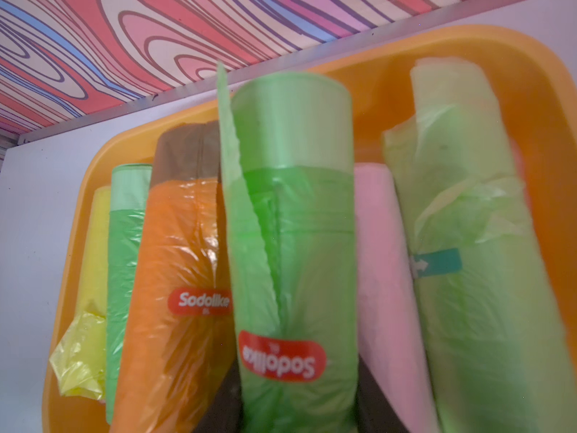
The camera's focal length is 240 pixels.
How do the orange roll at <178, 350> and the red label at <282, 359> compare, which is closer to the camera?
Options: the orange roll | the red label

the red label

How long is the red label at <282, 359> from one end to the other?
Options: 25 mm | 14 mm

25 mm

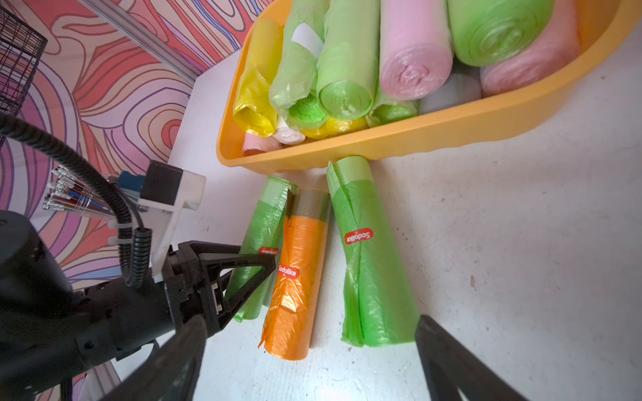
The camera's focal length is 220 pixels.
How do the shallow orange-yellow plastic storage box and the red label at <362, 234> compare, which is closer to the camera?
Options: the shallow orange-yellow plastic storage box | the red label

the shallow orange-yellow plastic storage box

